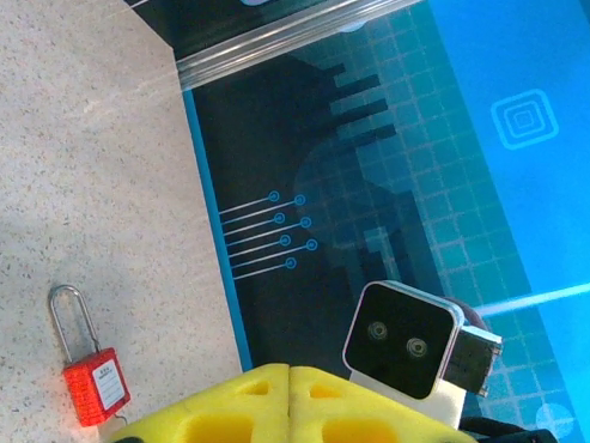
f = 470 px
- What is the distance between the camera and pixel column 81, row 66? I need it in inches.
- approximately 18.8 inches
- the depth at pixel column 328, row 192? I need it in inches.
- approximately 28.6 inches
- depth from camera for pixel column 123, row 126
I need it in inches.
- approximately 20.6 inches
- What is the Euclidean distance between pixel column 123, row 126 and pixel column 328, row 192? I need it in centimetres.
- approximately 32.6 centimetres
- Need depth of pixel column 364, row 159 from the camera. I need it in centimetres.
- approximately 72.0 centimetres
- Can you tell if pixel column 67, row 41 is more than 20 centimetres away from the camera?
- yep
